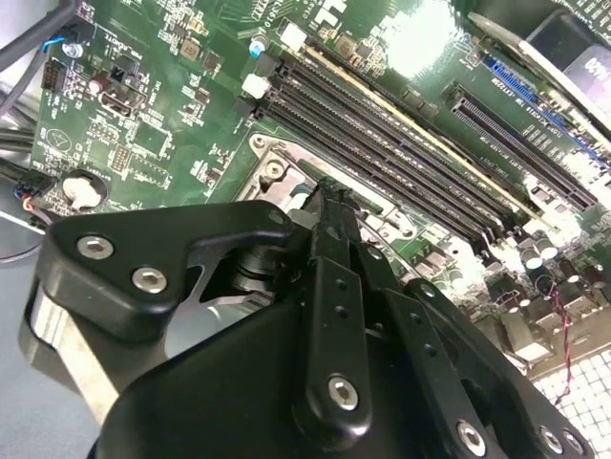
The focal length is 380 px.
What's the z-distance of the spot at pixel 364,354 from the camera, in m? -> around 0.073 metres
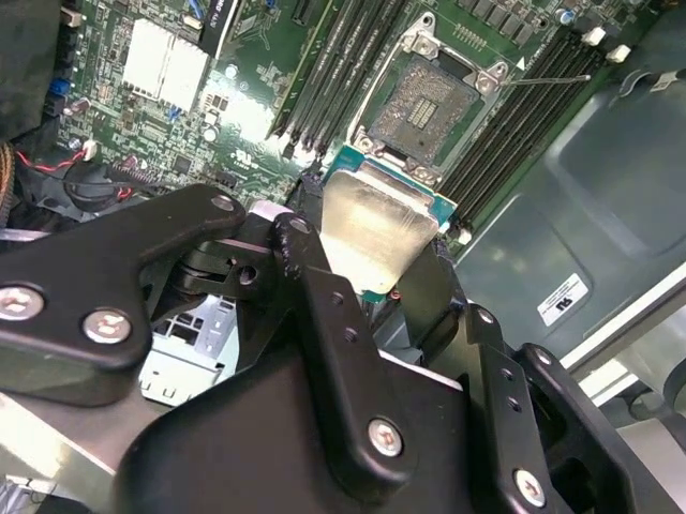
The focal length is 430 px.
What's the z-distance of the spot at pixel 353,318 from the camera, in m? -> around 0.084 metres
